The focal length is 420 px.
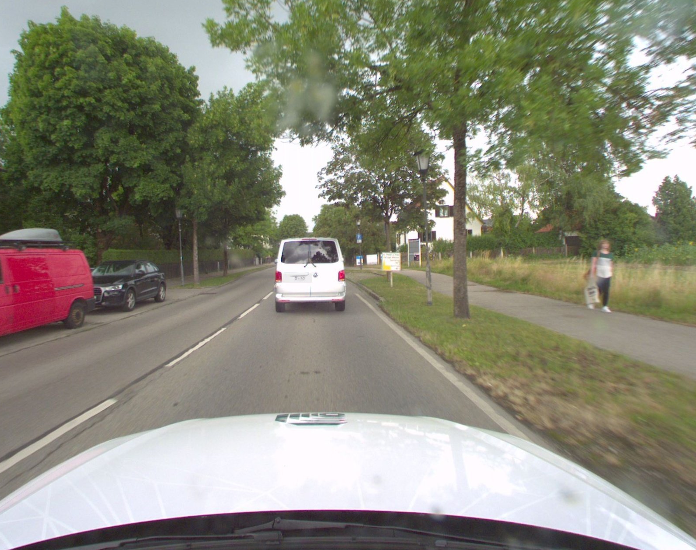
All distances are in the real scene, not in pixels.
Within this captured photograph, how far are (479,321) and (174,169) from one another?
710 inches

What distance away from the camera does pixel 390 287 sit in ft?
56.7

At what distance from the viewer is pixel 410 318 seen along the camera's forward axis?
942 cm

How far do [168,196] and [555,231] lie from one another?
3596 centimetres

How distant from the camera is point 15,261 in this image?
760 centimetres

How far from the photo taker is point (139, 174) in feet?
62.8

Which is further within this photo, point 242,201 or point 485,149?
point 242,201

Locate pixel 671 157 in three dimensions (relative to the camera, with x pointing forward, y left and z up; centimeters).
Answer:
(837, -585, 214)

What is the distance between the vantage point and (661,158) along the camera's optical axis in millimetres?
7444

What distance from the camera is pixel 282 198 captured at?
76.8 feet

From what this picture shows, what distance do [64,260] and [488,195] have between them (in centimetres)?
3779

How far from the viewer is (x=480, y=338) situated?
7.41 m

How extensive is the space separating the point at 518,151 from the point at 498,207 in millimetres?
35409

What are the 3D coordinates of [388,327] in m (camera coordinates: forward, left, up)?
(8.86, -0.75, -1.04)

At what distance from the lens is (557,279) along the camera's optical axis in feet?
51.2

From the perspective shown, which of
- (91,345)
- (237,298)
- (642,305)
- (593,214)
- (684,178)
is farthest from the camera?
(684,178)

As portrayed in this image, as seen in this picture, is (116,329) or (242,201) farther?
(242,201)

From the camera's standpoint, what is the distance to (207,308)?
1248 centimetres

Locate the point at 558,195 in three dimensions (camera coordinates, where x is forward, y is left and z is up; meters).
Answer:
(40.51, -18.79, 7.23)

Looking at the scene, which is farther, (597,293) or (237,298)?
(237,298)

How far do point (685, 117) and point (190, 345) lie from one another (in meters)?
9.26

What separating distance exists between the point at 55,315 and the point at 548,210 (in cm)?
4130

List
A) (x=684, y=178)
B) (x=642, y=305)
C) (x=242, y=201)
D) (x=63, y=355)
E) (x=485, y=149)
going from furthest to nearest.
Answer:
(x=684, y=178), (x=242, y=201), (x=642, y=305), (x=63, y=355), (x=485, y=149)
